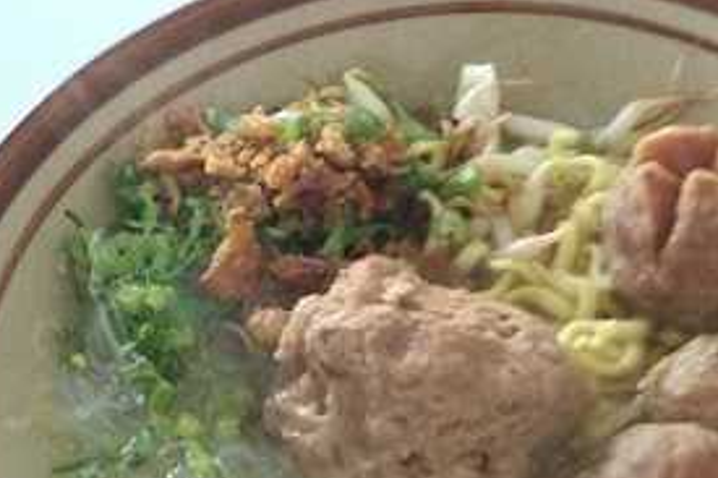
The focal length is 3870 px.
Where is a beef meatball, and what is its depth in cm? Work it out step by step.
Position in the image: (419, 395)
Edge pixels: (278, 372), (578, 419)
Apparent size = √((578 − 278)² + (419 − 372)²) = 304 px
Real size ≈ 5.2 cm
Distance = focal length × real size ÷ apparent size = 3870 × 5.2 ÷ 304 = 66.2 cm
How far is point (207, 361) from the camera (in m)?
0.70
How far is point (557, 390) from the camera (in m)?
0.67
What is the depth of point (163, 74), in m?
0.71
